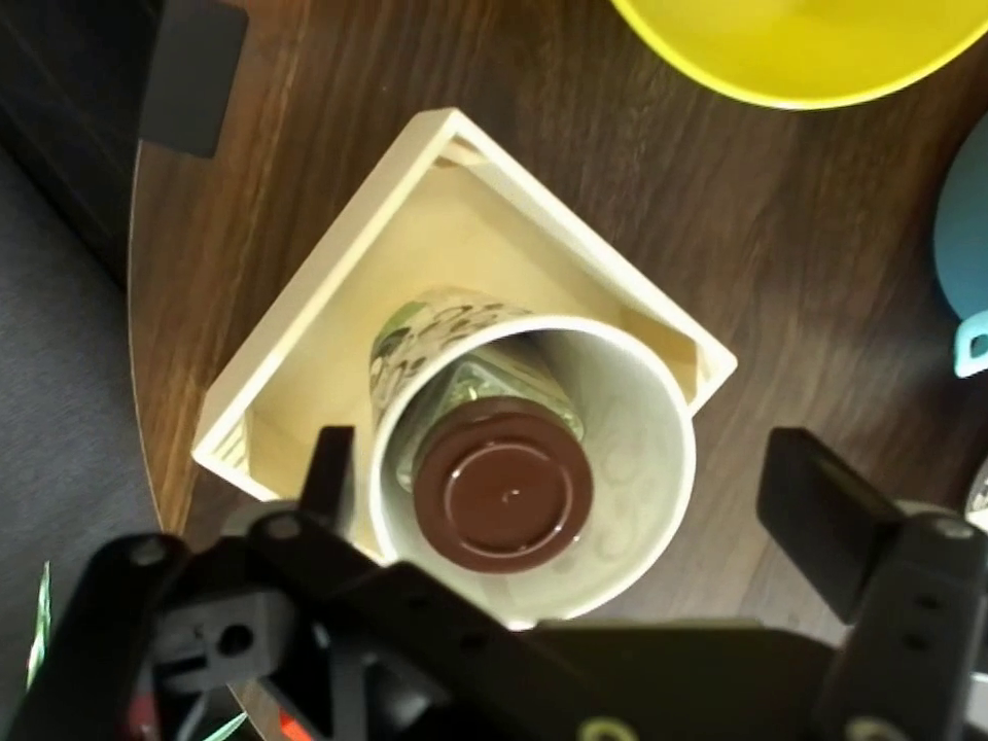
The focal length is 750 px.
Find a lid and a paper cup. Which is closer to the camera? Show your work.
Lid: at (503, 480), depth ≈ 18.2 cm
Paper cup: at (612, 377), depth ≈ 22.4 cm
Compare the depths: 18.2 < 22.4
Closer: lid
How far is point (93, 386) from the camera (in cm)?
90.2
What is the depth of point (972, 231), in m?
0.290
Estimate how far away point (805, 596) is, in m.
0.380
